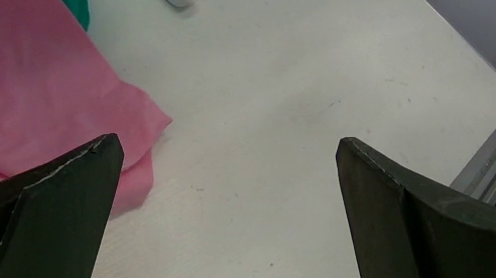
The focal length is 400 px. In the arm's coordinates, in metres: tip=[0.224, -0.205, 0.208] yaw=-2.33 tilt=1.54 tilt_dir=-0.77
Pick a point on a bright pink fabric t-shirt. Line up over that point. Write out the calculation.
Bright pink fabric t-shirt: pixel (21, 89)
Going straight down, the gripper lands at: (135, 269)
Offset right in the image ≈ -0.110 m
Offset up in the image ≈ 0.105 m
Image right, in the arm's axes = (cos(yaw), sin(yaw)) = (cos(-2.33), sin(-2.33)) = (-0.688, -0.725)
Image up, in the arm's axes = (-sin(yaw), cos(yaw)) = (0.725, -0.688)
Move = offset right · image right + offset up · image up = -0.110 · (-0.688, -0.725) + 0.105 · (0.725, -0.688) = (0.152, 0.008) m
Target = tip + move = (0.224, -0.205) + (0.152, 0.008) = (0.376, -0.197) m
Distance to move = √(0.152² + 0.008²) = 0.152 m
Lined up already (within 0.02 m)? 0.152 ≥ 0.02, so no
